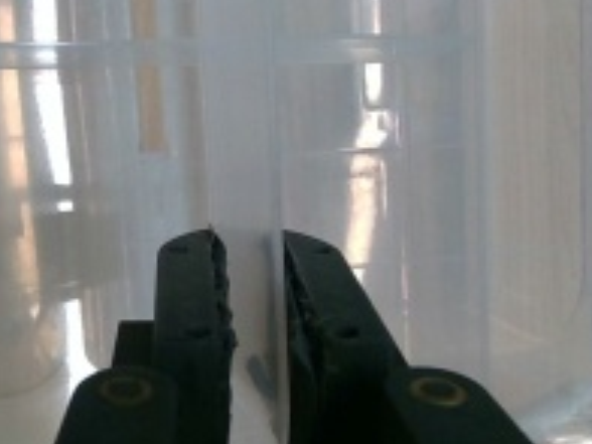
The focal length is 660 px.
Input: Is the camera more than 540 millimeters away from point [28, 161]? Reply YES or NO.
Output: NO
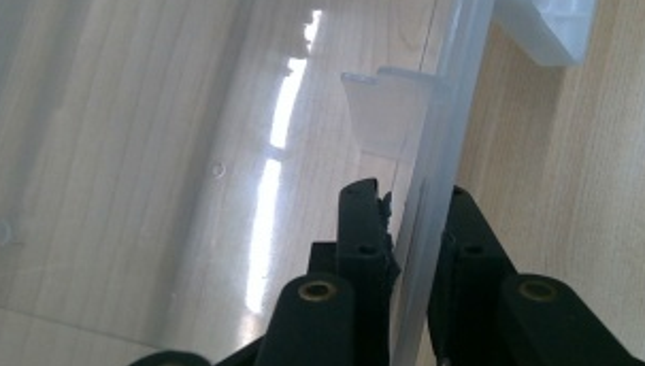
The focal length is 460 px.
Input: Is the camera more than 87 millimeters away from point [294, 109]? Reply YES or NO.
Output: YES
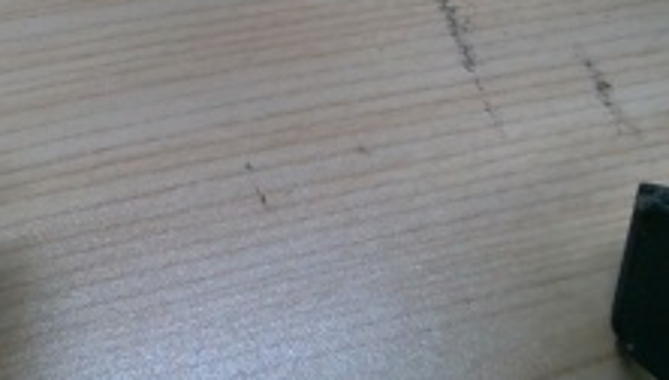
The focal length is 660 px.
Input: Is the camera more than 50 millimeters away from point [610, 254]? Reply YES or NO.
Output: YES
